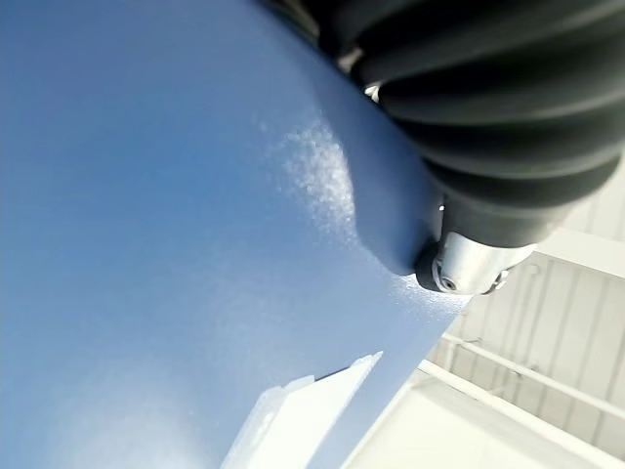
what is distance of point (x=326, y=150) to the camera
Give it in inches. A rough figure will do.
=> About 3 in.
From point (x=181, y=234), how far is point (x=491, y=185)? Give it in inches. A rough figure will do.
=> Close to 3 in.
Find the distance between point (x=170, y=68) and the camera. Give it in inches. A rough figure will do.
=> 2 in or so.
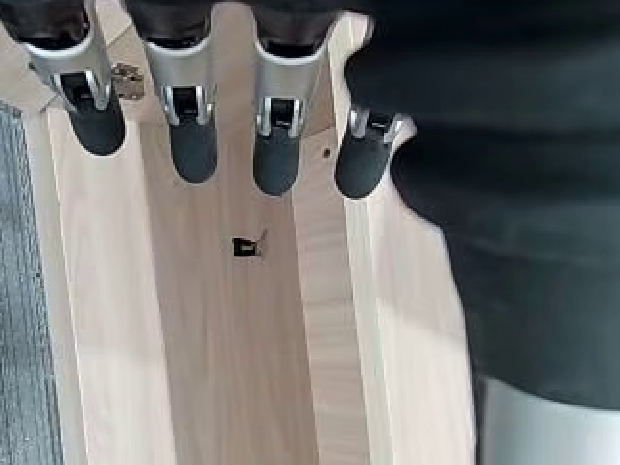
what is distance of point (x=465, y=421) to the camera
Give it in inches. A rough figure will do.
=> About 14 in.
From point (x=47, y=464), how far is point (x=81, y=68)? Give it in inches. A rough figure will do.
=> Close to 23 in.
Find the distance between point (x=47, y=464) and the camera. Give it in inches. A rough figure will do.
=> 23 in or so.
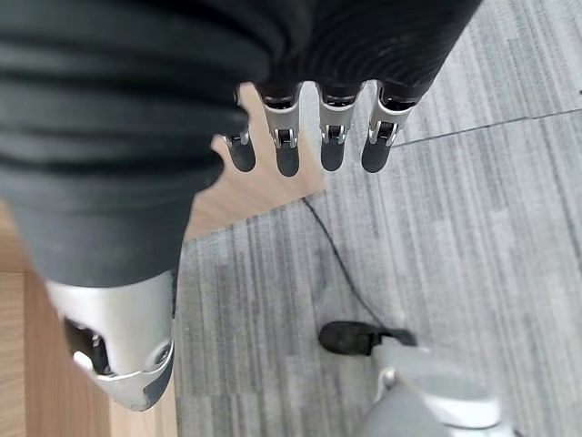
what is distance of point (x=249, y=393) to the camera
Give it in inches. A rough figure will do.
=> About 24 in.
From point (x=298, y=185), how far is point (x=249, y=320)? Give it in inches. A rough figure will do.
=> Close to 12 in.
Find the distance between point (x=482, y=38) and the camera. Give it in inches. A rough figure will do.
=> 23 in or so.
